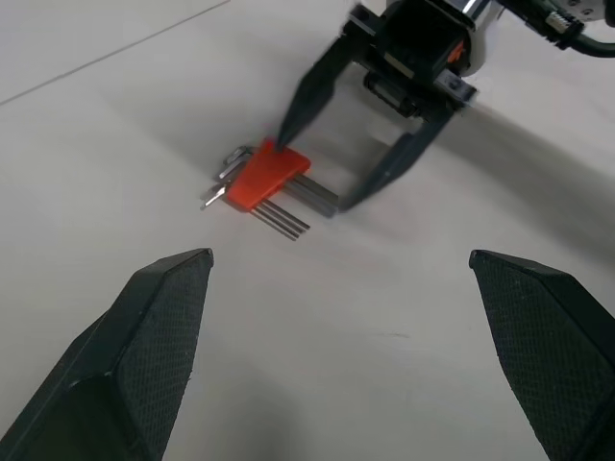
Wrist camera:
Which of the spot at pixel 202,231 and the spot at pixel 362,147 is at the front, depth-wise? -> spot at pixel 202,231
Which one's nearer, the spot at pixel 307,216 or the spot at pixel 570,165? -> spot at pixel 307,216
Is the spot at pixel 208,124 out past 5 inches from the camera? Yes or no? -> Yes.
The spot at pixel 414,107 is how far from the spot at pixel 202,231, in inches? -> 5.1
